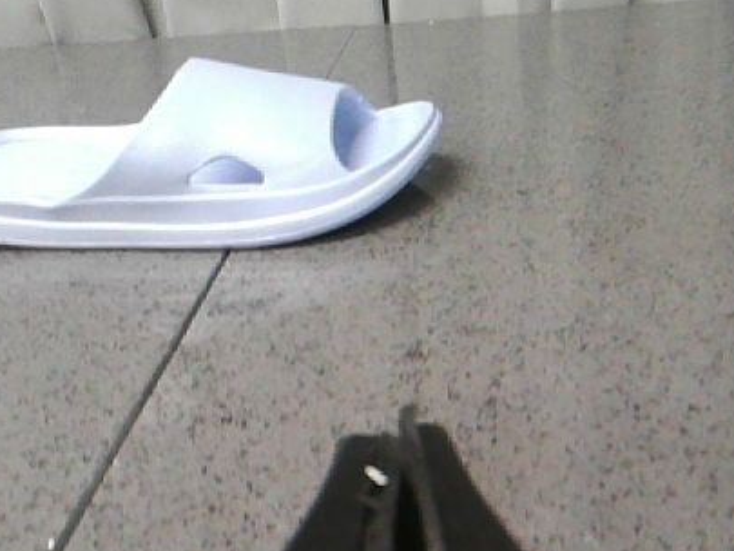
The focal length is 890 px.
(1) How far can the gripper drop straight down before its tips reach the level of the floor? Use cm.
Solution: 8.0 cm.
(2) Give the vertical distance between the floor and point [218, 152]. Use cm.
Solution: 3.9 cm.
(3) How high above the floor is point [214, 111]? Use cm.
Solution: 5.1 cm.
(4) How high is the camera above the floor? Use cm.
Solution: 16.2 cm.
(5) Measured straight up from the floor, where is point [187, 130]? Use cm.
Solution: 4.7 cm.
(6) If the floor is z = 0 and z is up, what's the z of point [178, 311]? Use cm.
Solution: 0.0 cm.
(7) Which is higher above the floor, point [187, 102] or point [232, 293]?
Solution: Point [187, 102].
